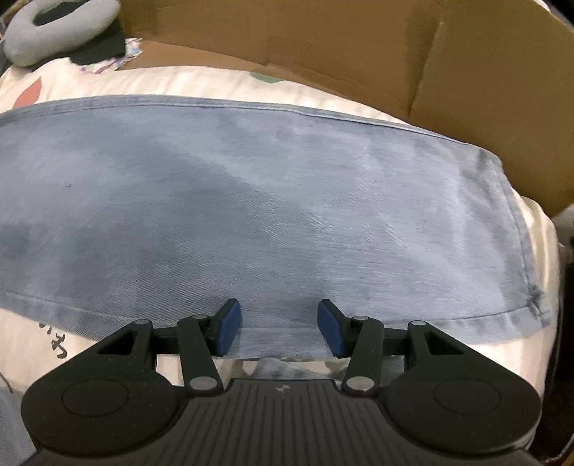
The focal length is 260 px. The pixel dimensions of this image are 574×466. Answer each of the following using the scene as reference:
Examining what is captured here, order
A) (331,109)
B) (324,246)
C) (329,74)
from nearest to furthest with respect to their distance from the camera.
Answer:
(324,246), (331,109), (329,74)

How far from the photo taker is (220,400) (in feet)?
0.165

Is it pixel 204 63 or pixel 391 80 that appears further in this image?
pixel 204 63

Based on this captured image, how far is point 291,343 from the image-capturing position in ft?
0.496

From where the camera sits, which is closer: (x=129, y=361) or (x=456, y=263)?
(x=129, y=361)

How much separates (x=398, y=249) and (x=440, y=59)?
0.202m

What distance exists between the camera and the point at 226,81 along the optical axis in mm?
269

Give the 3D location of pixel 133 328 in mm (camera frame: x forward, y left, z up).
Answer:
(80, 52, -31)

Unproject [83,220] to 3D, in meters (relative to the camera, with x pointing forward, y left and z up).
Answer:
(0.176, 0.166, 0.017)

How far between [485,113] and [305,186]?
21.8 cm

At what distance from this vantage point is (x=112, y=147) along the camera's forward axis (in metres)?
0.206

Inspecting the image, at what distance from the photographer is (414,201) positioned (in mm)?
199

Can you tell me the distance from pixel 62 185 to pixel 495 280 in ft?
1.307

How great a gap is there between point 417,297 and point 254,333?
109mm

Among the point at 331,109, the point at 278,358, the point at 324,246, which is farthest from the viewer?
the point at 331,109

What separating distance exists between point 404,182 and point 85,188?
0.280m

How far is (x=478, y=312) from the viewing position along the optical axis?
0.156 metres

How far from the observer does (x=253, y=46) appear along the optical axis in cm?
31.9

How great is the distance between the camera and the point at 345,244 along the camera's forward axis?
0.178 meters

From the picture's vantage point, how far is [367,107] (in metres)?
0.260

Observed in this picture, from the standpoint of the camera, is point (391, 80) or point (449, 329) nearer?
point (449, 329)

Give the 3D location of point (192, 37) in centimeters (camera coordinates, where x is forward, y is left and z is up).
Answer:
(35.2, 16.2, 36.4)

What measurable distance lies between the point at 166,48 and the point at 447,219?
54.1 cm
